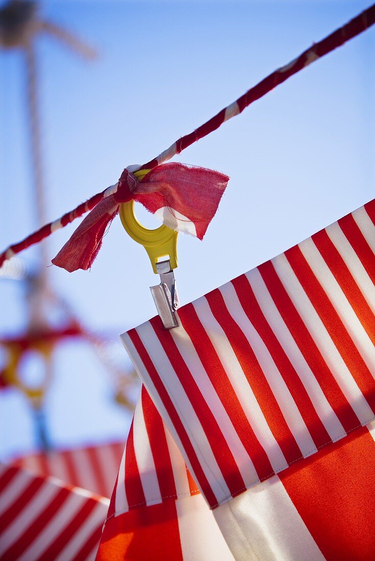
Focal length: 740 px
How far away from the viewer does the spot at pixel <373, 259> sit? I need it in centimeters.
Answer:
I'd estimate 40.1 cm.
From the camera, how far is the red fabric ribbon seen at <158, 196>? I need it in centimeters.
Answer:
Looks like 40.3 cm.
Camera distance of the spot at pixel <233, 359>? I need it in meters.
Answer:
Approximately 0.402 m.
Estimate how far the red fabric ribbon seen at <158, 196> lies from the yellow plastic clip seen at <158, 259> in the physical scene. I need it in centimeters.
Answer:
approx 3.5 cm
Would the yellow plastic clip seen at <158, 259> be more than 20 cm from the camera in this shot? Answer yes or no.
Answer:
Yes
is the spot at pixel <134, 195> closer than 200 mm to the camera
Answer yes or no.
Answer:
No
